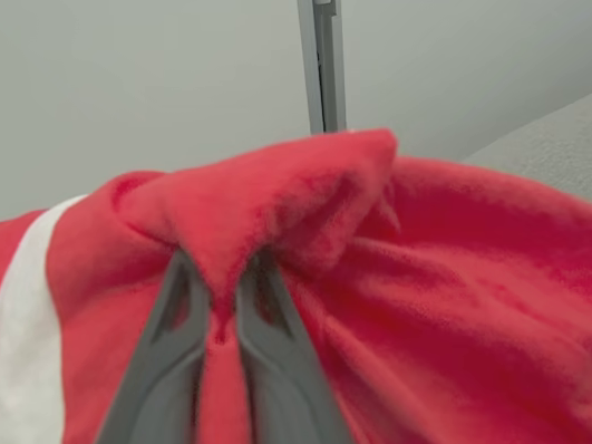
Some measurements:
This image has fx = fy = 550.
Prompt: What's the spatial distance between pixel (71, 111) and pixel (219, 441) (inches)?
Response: 24.1 inches

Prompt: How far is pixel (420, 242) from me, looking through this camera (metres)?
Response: 0.116 metres

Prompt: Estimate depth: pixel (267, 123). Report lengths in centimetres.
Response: 78.6 centimetres

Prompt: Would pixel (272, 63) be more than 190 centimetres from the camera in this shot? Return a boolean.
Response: false

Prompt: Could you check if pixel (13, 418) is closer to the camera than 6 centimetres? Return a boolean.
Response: false

